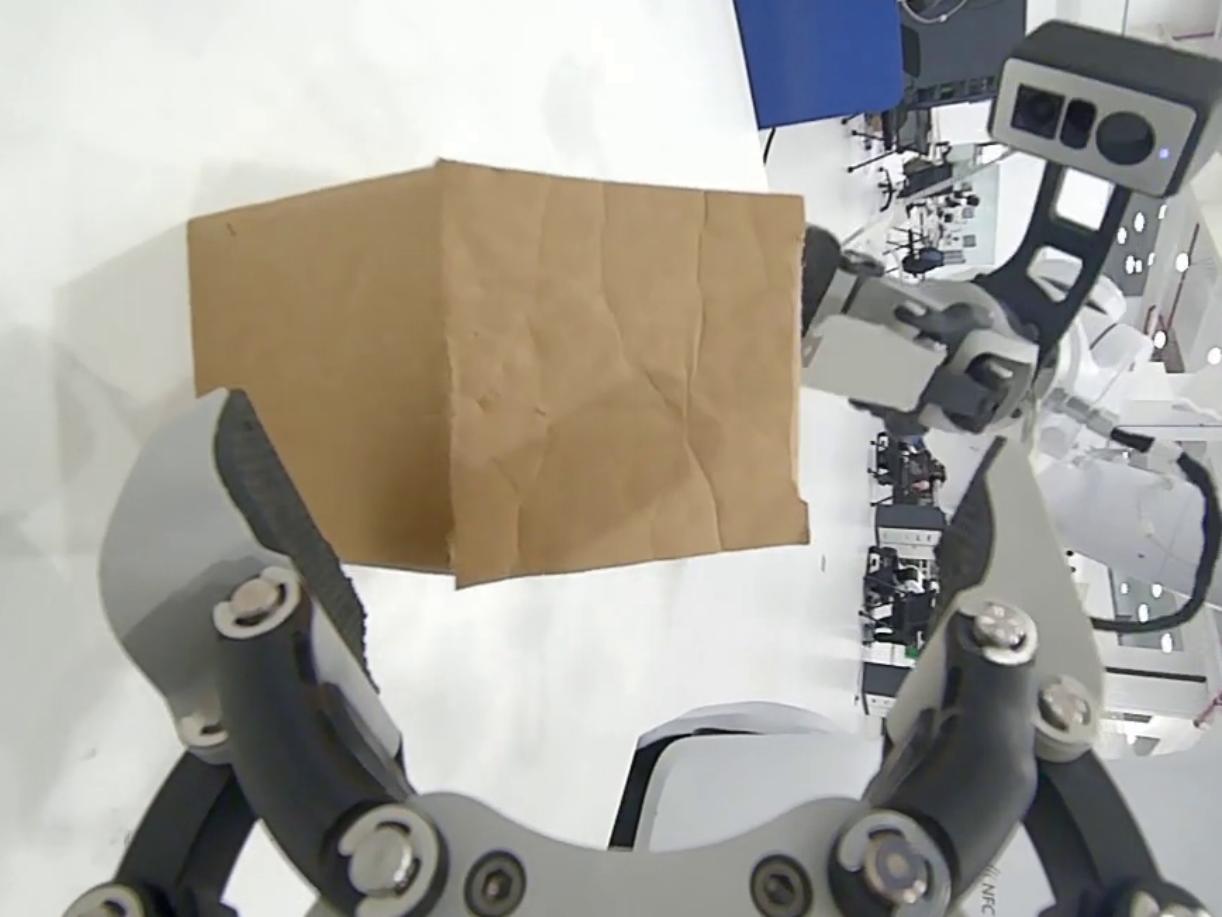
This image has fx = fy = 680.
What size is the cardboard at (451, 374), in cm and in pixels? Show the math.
True size ≈ 14.1 cm
Edge pixels: (196, 378), (799, 370)
Size in the image = √((799 - 196)² + (378 - 370)²) = 603 px
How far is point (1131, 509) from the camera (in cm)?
52.6
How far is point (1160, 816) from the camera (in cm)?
38.7
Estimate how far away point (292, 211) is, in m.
0.14
